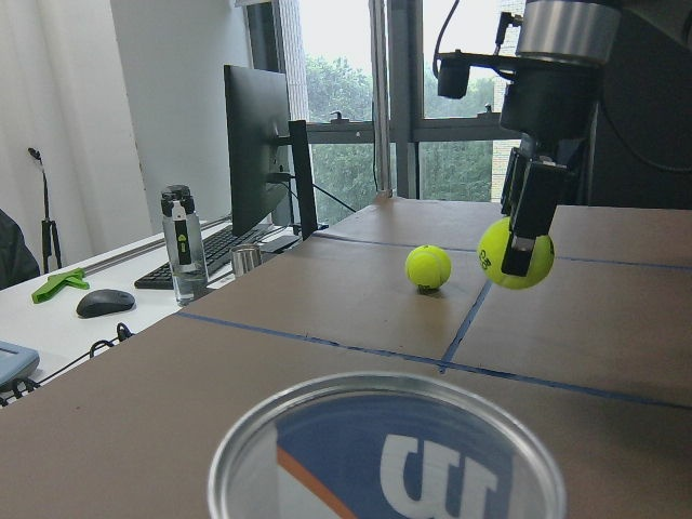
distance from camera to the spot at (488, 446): 0.424 m
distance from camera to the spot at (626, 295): 0.697 m
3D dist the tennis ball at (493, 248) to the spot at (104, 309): 0.827 m
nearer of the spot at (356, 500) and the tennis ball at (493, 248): the spot at (356, 500)
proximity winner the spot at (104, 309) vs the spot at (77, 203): the spot at (104, 309)
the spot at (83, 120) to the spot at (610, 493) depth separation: 1.963 m
